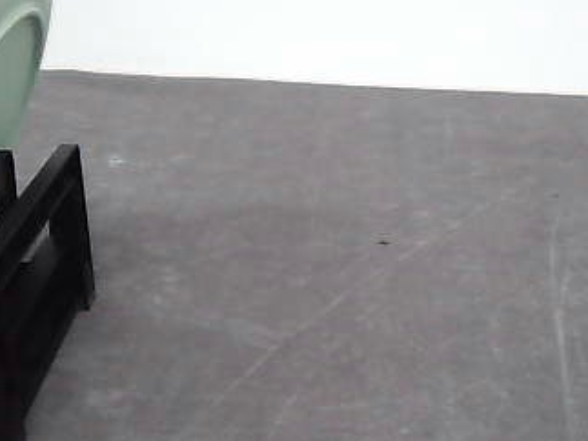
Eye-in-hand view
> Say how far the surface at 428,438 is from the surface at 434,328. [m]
roughly 0.08 metres
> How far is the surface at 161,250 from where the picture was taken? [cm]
44 centimetres, roughly.
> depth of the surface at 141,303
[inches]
15 inches, roughly.
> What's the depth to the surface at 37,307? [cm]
33 centimetres or so.
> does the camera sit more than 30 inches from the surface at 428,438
No
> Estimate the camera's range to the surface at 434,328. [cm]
It's about 38 centimetres away.
